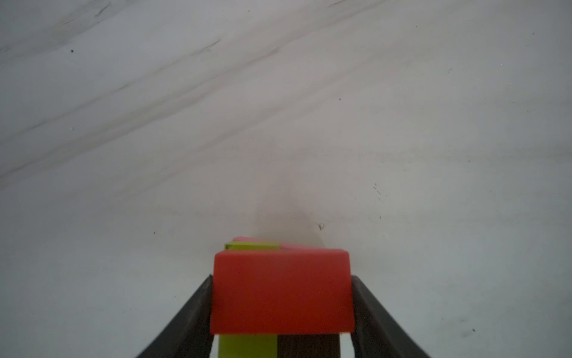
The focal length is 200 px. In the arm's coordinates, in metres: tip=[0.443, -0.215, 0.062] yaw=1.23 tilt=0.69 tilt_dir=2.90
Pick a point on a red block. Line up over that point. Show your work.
Red block: pixel (282, 291)
Going straight down, the gripper lands at: (281, 290)
Offset right in the picture ≈ 0.001 m
Offset up in the picture ≈ 0.001 m
Picture right, in the arm's axes = (cos(yaw), sin(yaw)) = (cos(1.23), sin(1.23)) = (0.334, 0.942)
Picture up, in the arm's axes = (-sin(yaw), cos(yaw)) = (-0.942, 0.334)
Move = offset right * picture right + offset up * picture up = 0.001 * (0.334, 0.942) + 0.001 * (-0.942, 0.334) = (-0.001, 0.001) m
New position = tip + move = (0.443, -0.215) + (-0.001, 0.001) = (0.442, -0.214) m
Distance to move = sqrt((-0.001)^2 + 0.001^2) = 0.001 m
Lined up before moving (within 0.02 m)? 0.001 < 0.02, so yes
